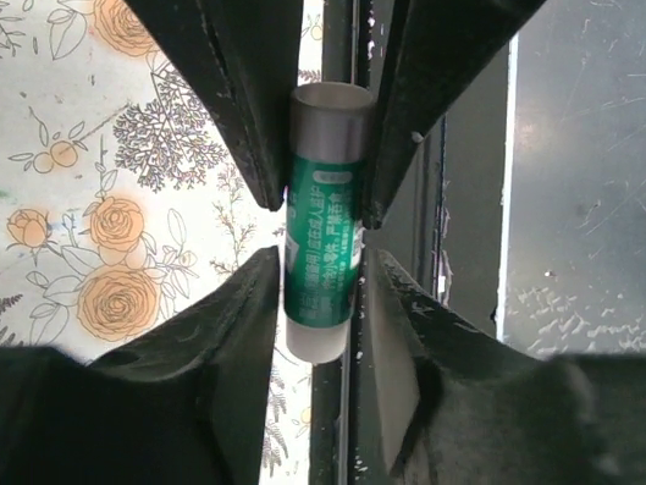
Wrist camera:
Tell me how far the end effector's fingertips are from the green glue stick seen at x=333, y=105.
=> 2 inches from the fingertips.
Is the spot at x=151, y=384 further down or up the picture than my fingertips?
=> In the picture, the spot at x=151, y=384 appears further down.
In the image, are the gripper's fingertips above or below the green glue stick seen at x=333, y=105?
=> In the image, the gripper's fingertips are below the green glue stick seen at x=333, y=105.
